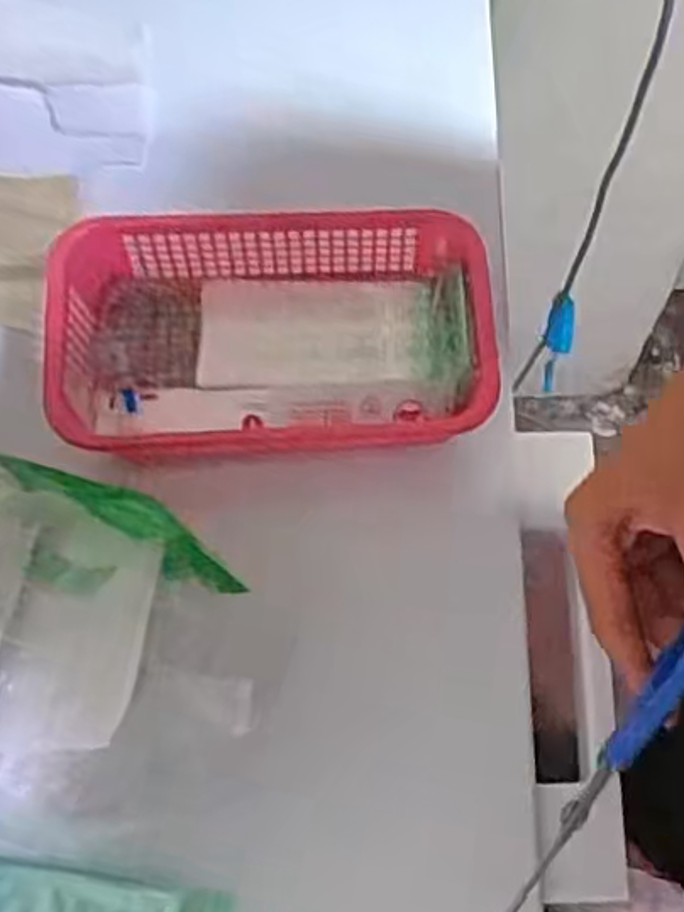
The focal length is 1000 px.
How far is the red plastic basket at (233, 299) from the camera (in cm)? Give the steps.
Edge pixels: (43, 340), (498, 332)
Real size ≈ 24.5 cm
Size in pixels = sqrt((498 - 43)^2 + (340 - 332)^2) = 455 px
Distance = focal length * real size / size in pixels = 1000 * 24.5 / 455 = 53.8 cm
